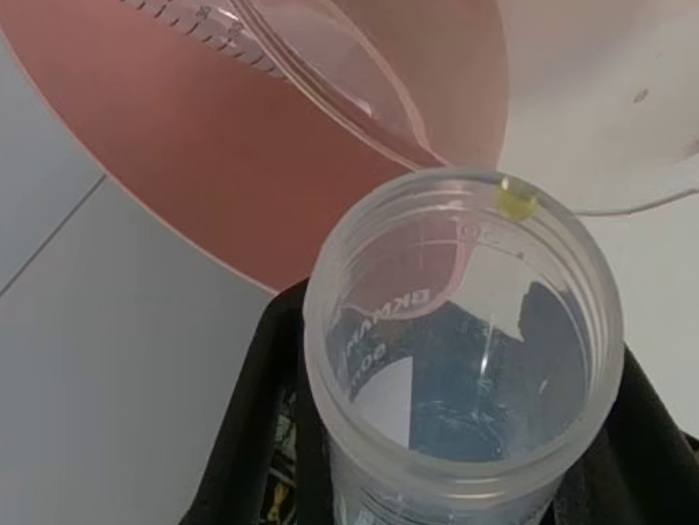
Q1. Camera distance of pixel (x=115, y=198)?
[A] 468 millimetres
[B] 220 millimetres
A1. A

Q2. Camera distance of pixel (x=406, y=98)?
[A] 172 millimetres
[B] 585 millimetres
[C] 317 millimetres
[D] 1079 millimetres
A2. A

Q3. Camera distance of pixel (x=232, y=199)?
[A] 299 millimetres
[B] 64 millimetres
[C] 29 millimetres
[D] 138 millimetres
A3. A

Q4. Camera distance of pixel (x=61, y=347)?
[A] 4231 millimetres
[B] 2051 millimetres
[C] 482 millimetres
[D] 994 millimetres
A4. C

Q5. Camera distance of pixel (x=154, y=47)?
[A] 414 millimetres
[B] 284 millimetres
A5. B

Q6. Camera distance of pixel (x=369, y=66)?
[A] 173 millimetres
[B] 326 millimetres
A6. A

